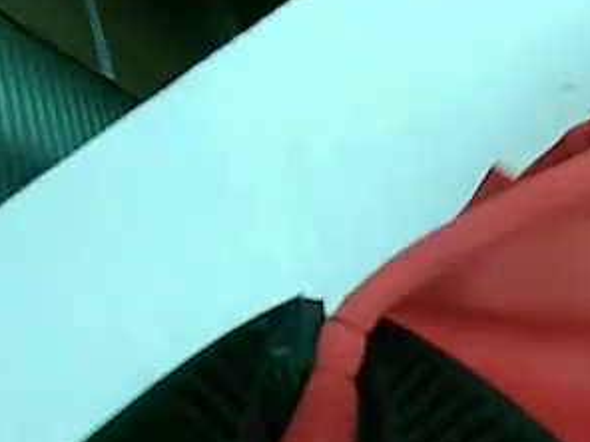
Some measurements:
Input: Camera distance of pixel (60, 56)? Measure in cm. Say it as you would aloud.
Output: one hundred fifty-two centimetres
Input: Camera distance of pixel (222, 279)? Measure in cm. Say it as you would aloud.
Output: forty-eight centimetres
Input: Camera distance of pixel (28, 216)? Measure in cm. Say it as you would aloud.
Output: fifty-eight centimetres
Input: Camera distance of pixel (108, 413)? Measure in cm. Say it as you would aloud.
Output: forty-nine centimetres
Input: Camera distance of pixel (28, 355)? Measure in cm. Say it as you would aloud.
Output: fifty-four centimetres
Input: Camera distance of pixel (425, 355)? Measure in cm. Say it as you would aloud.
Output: twelve centimetres
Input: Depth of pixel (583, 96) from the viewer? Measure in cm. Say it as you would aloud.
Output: forty-one centimetres
